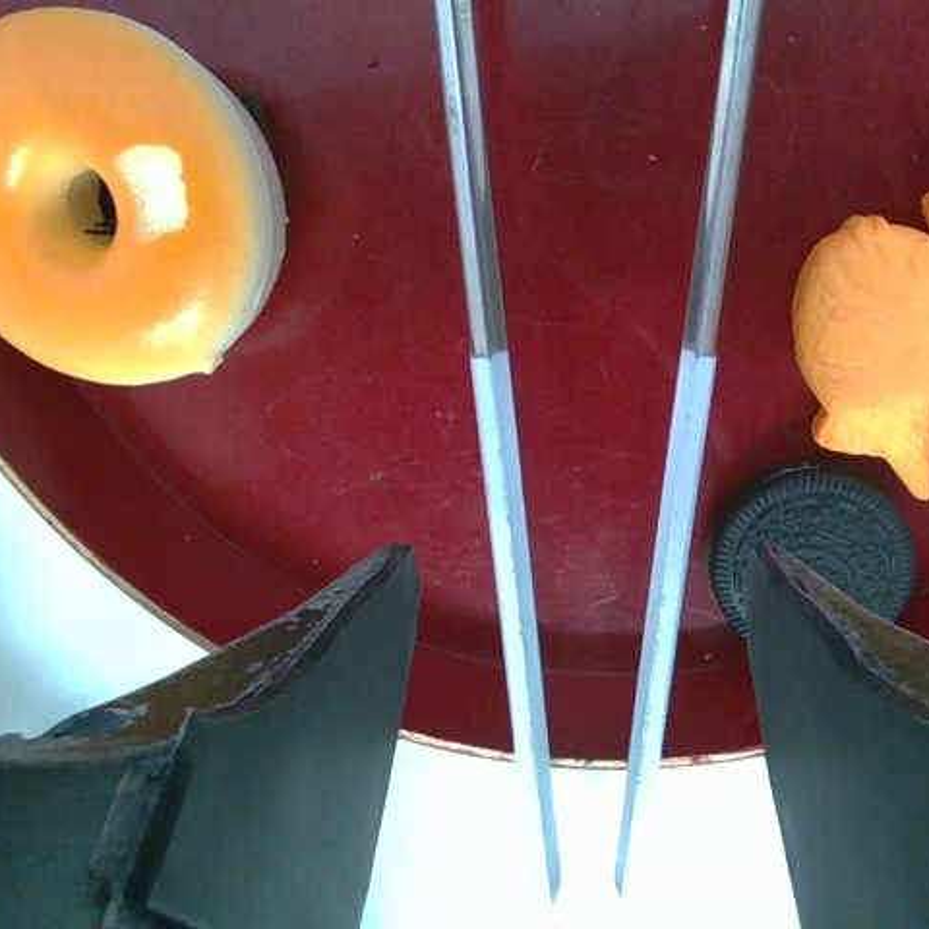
How far does the TCP still need to travel forward to reach the level of the orange doughnut near (120,279)?
Options: 11.2 centimetres | 2.6 centimetres | 4.3 centimetres | 6.9 centimetres
4.3 centimetres
Figure out the distance from the fingertips to the dark red round tray near (223,482).
Options: 10.1 centimetres | 4.8 centimetres | 2.3 centimetres | 21.0 centimetres
10.1 centimetres
Does reaching the orange doughnut near (120,279) mean moving the hand left or right?
Options: left | right
left
